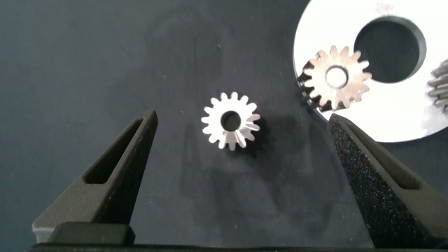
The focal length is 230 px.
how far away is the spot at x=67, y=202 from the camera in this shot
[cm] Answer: 6.9
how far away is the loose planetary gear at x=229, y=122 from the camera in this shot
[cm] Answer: 17.1
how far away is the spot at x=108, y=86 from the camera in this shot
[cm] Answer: 20.3
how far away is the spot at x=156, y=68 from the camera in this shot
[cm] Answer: 19.8
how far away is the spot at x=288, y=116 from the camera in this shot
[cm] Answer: 18.6
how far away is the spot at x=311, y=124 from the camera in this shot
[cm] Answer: 18.4
